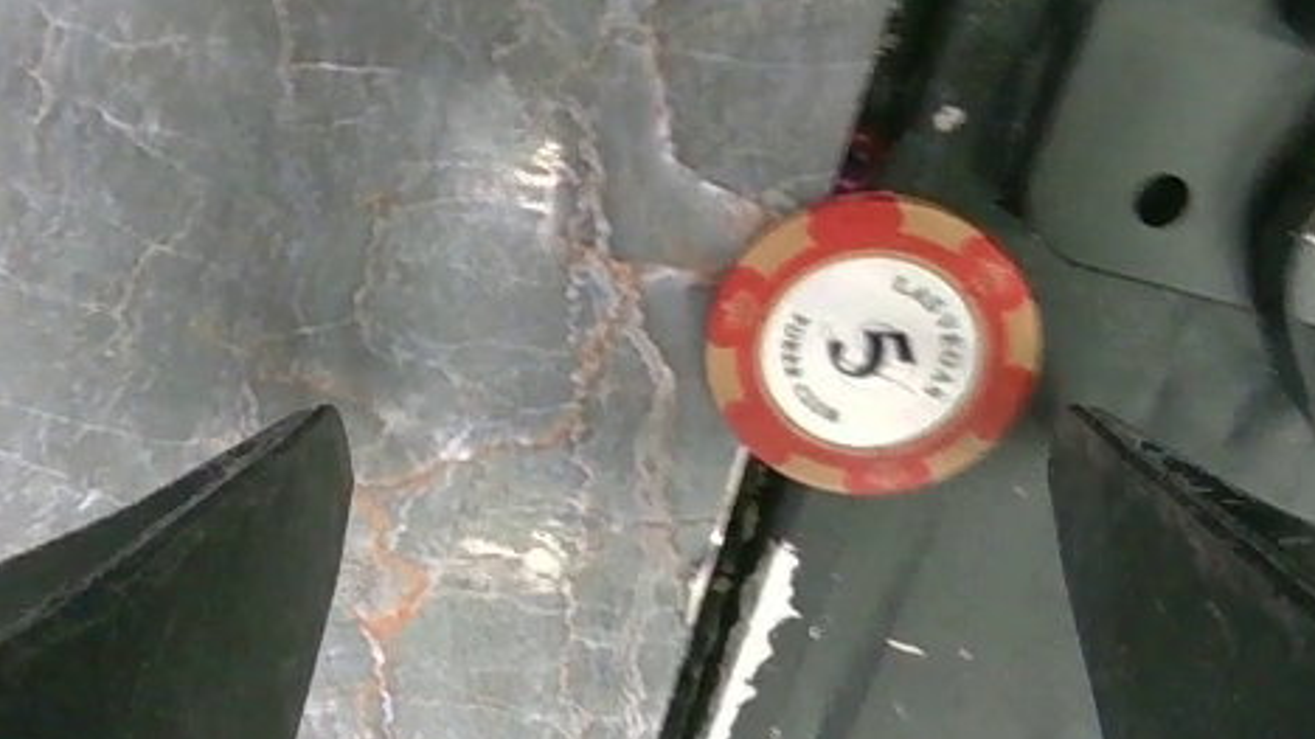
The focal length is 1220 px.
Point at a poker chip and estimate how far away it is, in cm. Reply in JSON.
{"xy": [872, 363], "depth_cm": 14.8}
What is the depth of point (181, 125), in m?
0.141
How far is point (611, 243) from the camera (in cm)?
14.6
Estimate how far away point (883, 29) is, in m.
0.134
